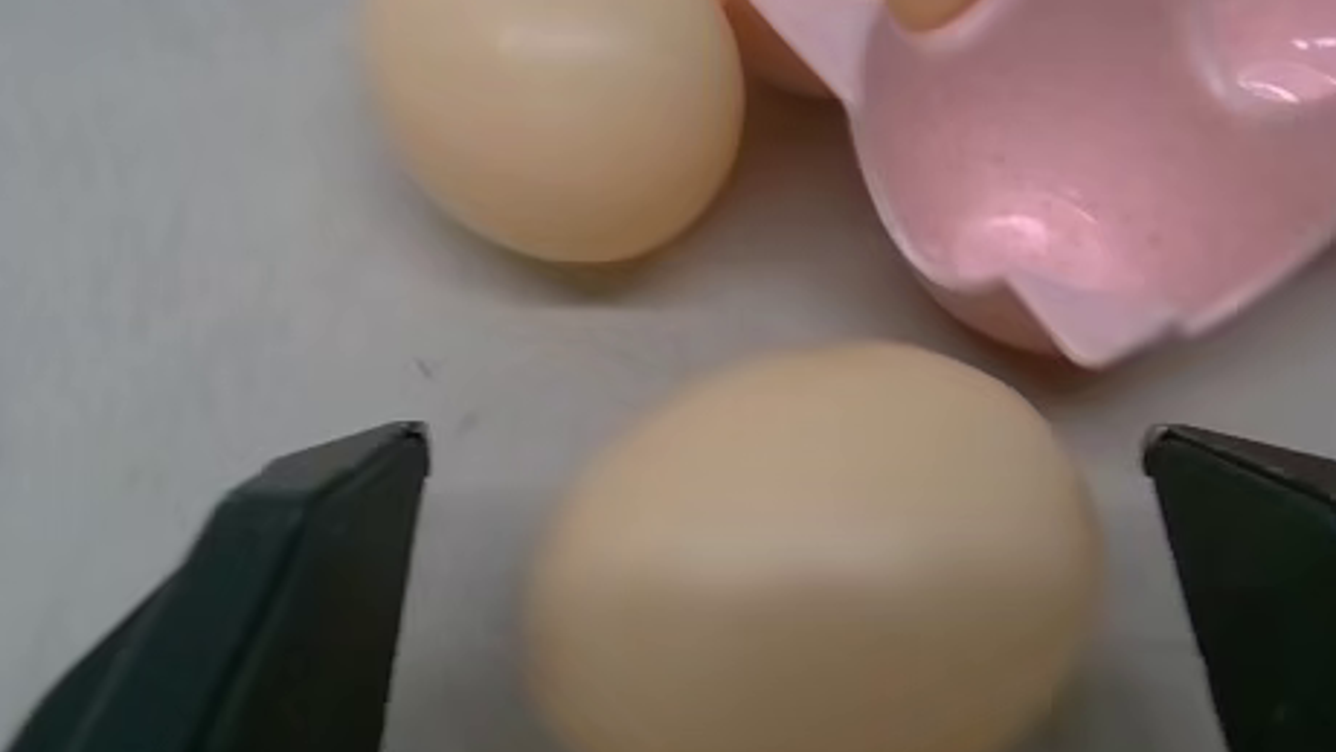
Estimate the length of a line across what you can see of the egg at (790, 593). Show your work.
Real size: about 4.8 cm
Opposite edges: (527, 633), (1098, 547)
Apparent size = sqrt((1098 - 527)^2 + (633 - 547)^2) = 577 px
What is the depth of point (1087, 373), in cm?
14.0
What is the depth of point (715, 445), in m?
0.092
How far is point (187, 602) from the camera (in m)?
0.068
